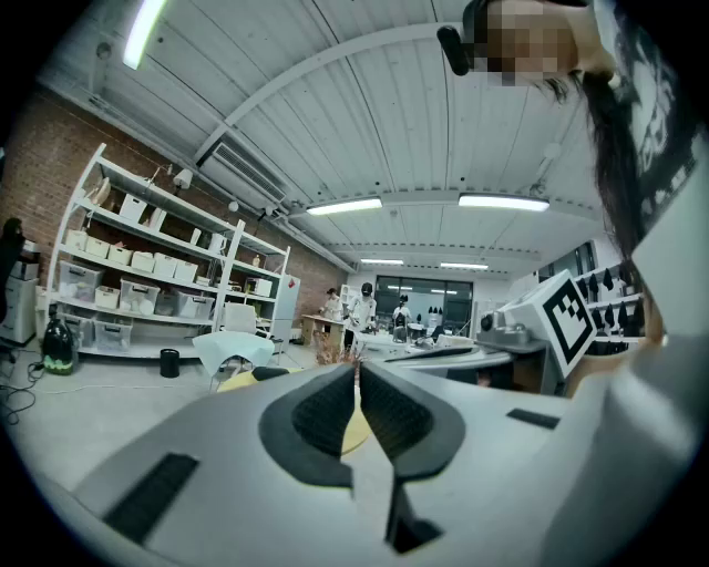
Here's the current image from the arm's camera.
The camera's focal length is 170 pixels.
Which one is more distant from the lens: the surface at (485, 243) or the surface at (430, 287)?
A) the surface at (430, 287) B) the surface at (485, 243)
A
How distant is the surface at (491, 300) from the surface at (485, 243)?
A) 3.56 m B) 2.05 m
B
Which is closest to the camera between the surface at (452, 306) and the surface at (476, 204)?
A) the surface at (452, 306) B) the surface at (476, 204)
B
